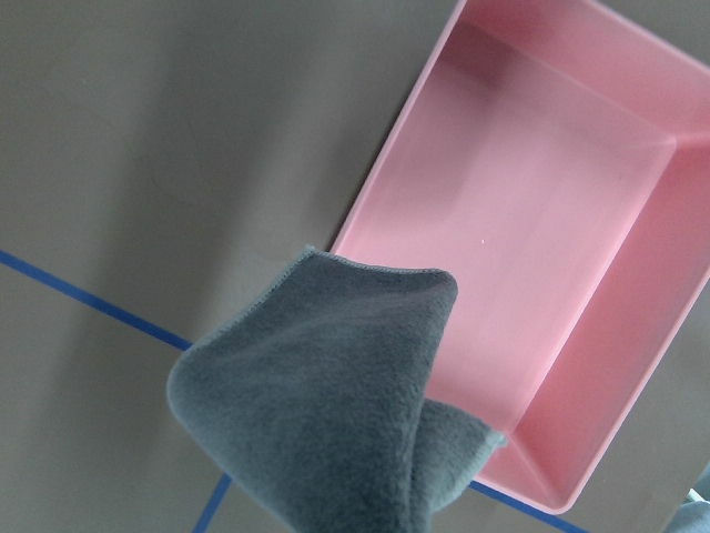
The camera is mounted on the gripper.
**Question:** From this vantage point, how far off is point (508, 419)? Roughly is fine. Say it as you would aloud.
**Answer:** forty-seven centimetres

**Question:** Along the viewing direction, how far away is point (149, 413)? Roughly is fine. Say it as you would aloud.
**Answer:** forty-five centimetres

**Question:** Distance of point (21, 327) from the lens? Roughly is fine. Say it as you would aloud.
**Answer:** forty-four centimetres

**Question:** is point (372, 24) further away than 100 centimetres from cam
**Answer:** no

